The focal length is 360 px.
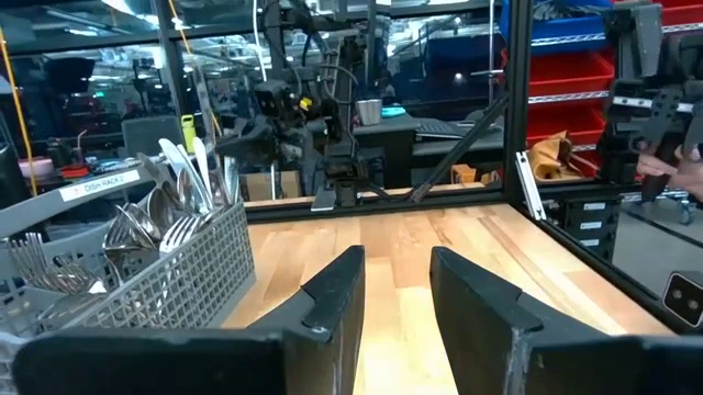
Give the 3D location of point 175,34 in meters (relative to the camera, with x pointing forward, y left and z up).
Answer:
(3.071, 1.563, 1.456)

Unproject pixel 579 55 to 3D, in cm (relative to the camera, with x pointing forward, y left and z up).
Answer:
(210.0, -134.1, 87.2)

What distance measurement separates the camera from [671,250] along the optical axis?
1.902m

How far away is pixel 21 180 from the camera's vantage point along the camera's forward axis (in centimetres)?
175.2

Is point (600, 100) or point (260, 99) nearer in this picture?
point (260, 99)

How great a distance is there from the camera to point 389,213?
0.775 meters

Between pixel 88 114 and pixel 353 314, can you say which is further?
pixel 88 114

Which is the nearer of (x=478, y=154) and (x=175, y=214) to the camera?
(x=175, y=214)

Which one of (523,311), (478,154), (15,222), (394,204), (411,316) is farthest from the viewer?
(478,154)

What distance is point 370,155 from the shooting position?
110.4 cm

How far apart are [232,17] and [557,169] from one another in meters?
2.917

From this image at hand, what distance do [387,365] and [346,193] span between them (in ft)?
1.523

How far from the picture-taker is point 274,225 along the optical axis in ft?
2.537

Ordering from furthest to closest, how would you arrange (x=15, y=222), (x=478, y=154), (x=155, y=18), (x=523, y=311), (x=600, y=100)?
(x=155, y=18) → (x=600, y=100) → (x=478, y=154) → (x=15, y=222) → (x=523, y=311)

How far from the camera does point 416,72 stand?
3.028m

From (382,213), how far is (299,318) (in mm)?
718

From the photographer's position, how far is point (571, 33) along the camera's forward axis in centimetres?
195.0

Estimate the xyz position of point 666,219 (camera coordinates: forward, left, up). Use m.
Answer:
(2.268, -2.009, -0.119)

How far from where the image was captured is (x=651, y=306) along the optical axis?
1.321 ft

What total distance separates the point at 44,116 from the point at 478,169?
3.837 metres

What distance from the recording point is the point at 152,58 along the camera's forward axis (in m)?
3.163

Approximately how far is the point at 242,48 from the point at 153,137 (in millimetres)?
1102

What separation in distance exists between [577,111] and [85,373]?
2644 millimetres
